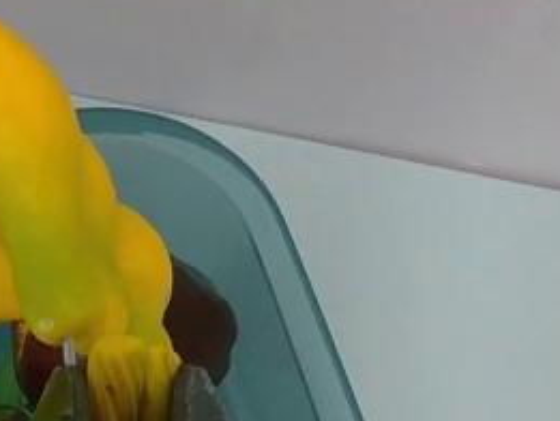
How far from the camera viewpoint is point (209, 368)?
0.318 meters

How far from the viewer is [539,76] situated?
0.352 metres

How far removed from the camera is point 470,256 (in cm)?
39.0

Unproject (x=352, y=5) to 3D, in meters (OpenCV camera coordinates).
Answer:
(0.027, -0.079, 0.339)

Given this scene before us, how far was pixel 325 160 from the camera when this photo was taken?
16.37 inches

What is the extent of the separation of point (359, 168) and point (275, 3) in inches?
3.93

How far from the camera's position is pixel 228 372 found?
0.330 m

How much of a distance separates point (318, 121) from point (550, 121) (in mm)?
100

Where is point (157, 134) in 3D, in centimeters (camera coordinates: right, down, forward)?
(-4.8, -3.0, 32.5)

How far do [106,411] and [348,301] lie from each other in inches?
10.15

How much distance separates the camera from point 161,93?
414 mm

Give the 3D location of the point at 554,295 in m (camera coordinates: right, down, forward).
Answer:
(0.117, 0.037, 0.380)

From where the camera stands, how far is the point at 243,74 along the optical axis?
1.278 feet

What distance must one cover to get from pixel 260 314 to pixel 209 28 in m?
0.133

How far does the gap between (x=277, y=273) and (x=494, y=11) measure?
4.96 inches

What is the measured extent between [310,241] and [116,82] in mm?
125

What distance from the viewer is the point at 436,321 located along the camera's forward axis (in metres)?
0.371

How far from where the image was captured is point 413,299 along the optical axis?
0.376 metres
